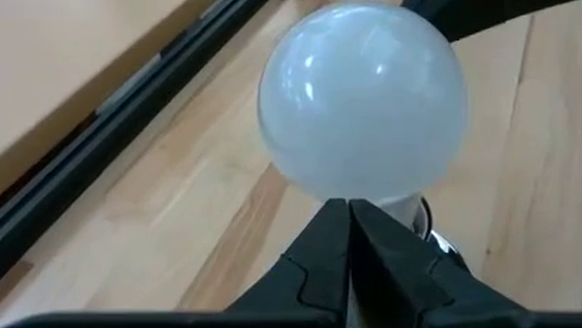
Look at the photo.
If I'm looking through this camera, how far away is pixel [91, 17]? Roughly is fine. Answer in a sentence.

Measured from the camera, pixel [91, 17] is 45 cm away.

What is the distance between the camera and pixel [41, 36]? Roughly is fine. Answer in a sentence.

The estimated depth of pixel [41, 36] from the camera is 43 cm.

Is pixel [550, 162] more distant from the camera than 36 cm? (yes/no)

no

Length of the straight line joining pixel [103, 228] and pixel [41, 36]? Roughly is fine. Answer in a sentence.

Between pixel [103, 228] and pixel [41, 36], the distance is 26 cm.

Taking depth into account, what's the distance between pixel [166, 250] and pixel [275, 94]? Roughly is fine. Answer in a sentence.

Between pixel [166, 250] and pixel [275, 94], the distance is 17 cm.

